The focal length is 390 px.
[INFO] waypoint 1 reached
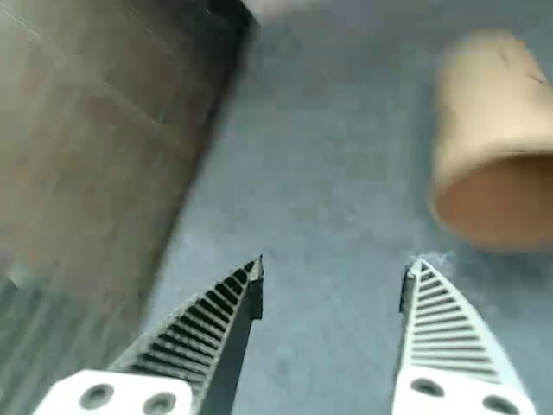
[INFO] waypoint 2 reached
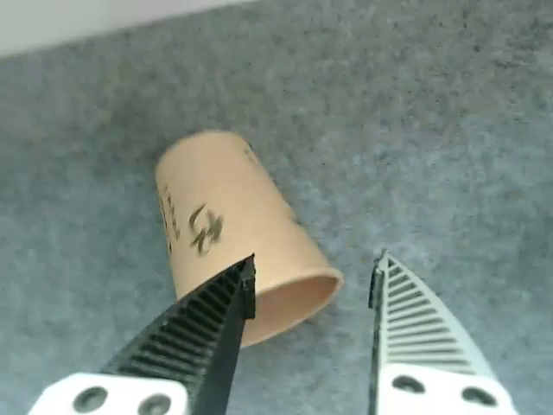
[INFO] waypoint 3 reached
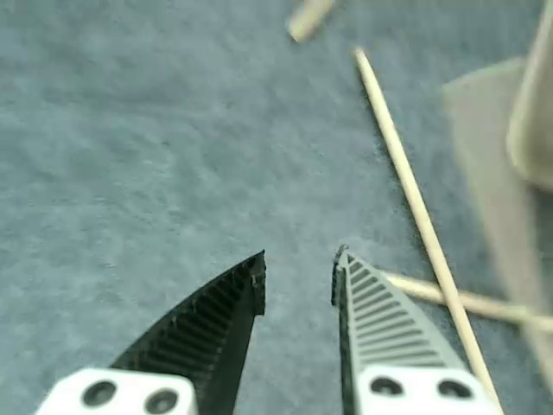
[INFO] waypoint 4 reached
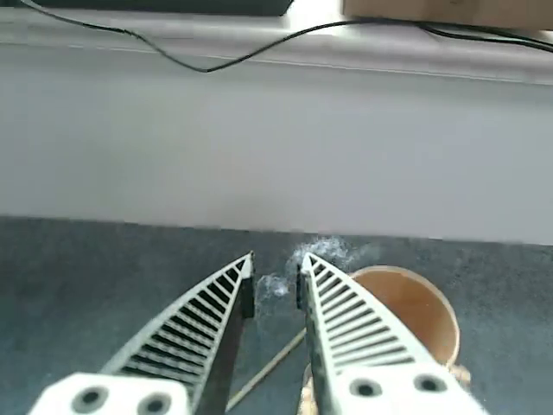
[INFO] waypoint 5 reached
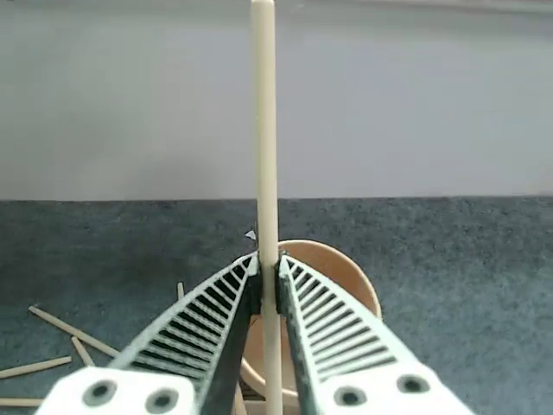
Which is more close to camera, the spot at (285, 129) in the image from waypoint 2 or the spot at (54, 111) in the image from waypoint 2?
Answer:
spot at (285, 129) in the image from waypoint 2
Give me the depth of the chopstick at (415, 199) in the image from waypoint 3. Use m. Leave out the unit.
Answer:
0.172
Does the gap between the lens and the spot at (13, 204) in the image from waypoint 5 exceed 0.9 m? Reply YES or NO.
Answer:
NO
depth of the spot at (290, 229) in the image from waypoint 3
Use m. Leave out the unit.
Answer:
0.180
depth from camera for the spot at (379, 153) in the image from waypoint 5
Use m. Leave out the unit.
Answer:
0.417
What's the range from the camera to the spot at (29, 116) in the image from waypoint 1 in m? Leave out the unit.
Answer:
0.350
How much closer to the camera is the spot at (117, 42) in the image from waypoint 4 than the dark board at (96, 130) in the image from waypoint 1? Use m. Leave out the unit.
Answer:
0.092
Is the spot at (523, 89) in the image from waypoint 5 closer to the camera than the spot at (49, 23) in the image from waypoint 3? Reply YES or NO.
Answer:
NO
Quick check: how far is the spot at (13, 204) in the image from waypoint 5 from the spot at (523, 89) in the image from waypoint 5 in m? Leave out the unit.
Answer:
0.524
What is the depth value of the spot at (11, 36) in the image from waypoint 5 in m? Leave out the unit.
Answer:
0.275
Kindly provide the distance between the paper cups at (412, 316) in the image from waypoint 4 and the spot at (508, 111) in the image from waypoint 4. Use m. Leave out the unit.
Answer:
0.229
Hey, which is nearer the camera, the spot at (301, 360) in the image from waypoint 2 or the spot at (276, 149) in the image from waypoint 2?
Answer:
spot at (301, 360) in the image from waypoint 2
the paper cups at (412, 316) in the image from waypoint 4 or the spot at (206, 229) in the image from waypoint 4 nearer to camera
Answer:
paper cups at (412, 316) in the image from waypoint 4
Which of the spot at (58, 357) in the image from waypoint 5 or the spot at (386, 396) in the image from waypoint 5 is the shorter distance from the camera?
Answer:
spot at (386, 396) in the image from waypoint 5
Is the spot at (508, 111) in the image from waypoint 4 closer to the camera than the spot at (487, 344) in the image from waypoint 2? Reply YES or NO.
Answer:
NO
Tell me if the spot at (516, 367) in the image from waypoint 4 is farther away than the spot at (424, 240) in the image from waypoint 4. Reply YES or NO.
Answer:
NO
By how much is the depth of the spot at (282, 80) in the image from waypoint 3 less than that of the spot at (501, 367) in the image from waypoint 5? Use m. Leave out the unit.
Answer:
0.184
